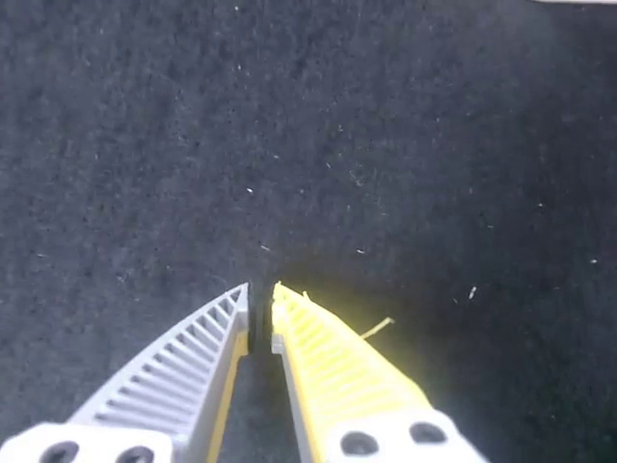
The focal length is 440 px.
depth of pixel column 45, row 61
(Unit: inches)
5.9
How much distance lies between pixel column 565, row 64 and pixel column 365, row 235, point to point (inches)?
3.4
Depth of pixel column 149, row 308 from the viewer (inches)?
5.5
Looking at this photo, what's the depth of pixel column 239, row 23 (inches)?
5.9
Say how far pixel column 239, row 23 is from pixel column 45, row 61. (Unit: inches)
2.7
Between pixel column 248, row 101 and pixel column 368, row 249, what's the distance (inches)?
2.5
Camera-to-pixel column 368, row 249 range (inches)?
5.5
